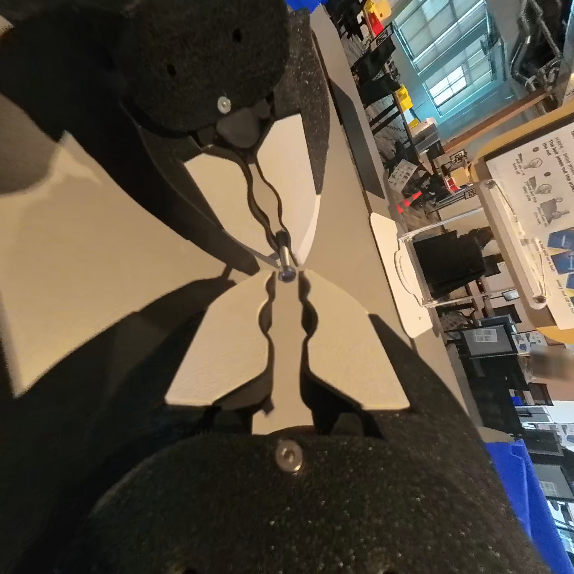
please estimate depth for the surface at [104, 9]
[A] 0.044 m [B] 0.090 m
[B]
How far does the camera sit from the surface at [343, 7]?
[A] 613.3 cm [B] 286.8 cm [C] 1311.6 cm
[B]
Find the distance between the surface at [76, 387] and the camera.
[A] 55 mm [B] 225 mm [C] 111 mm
[C]
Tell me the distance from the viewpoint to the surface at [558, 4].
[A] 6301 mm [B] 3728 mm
[B]
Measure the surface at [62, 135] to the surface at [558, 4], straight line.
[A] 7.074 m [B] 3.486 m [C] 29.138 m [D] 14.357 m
[A]
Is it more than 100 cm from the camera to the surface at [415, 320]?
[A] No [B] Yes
[A]
